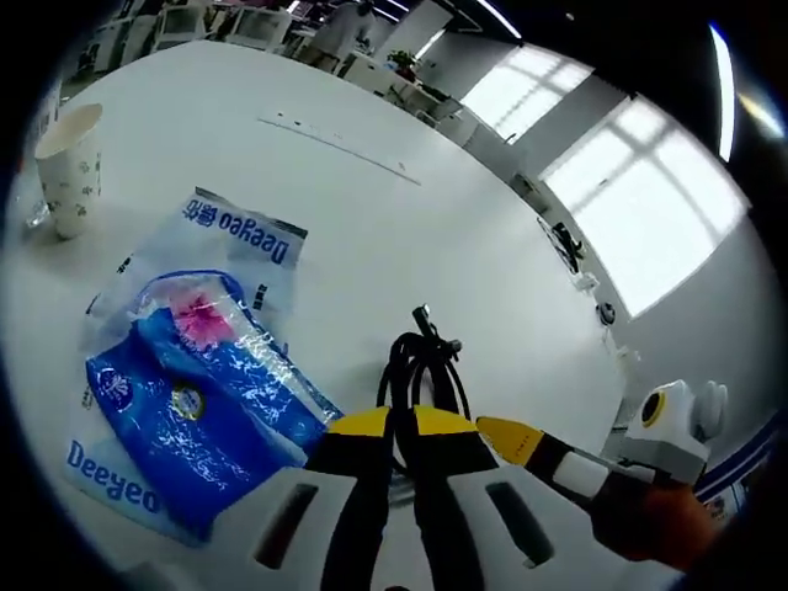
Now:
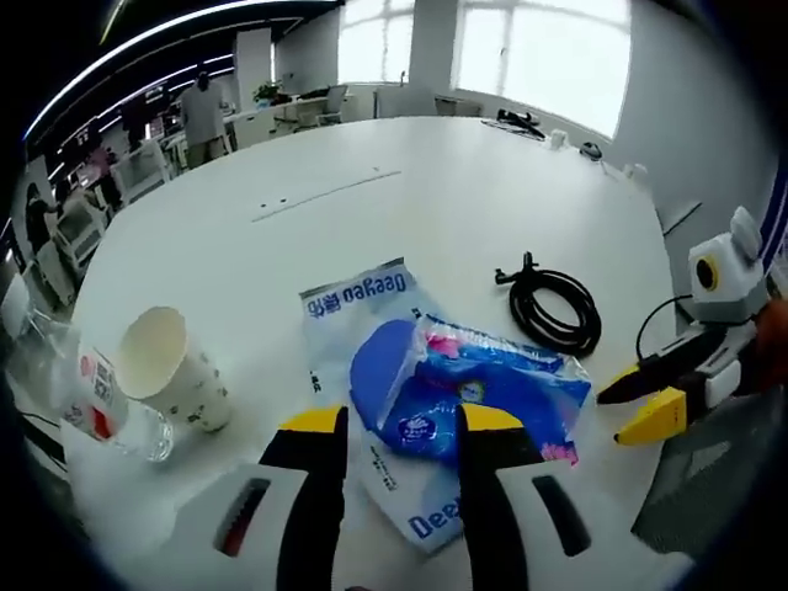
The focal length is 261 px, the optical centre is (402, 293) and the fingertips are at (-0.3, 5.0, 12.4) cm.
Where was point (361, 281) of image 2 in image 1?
[245, 218]
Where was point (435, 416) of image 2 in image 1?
[138, 393]
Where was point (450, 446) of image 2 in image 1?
[127, 434]
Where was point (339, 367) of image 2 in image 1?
[149, 271]
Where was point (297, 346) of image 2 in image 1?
[153, 228]
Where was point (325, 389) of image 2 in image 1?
[124, 277]
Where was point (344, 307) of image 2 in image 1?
[212, 228]
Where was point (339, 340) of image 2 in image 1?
[176, 251]
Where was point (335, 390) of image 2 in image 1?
[127, 285]
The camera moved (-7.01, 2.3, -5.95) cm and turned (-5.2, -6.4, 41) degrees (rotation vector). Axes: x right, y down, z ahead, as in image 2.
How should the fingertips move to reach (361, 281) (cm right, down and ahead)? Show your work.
In image 1: (245, 218)
Lens distortion: too large to triangulate
Depth by eye ≈ 22.3 cm
Right of the camera = (x - centre x) × depth / focal length = (361 - 402) × 22.3 / 261 = -3.5 cm
Down from the camera = (y - centre y) × depth / focal length = (281 - 293) × 22.3 / 261 = -1.0 cm
From the fingertips = (right, down, depth) - fingertips = (-3.5, -1.0, 22.3) - (-0.3, 5.0, 12.4) = (-3.2, -6.0, 9.9) cm
Would closing now pinch that exact spot? no
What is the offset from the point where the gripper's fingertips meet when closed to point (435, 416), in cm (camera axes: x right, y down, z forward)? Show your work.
In image 1: (138, 393)
Lens distortion: too large to triangulate
Depth by eye ≈ 14.8 cm
Right of the camera ≈ 2.0 cm
Down from the camera ≈ 7.6 cm
From the fingertips = (right, down, depth) - fingertips = (2.0, 7.6, 14.8) - (-0.3, 5.0, 12.4) = (2.3, 2.6, 2.4) cm
Would closing now pinch that exact spot? no
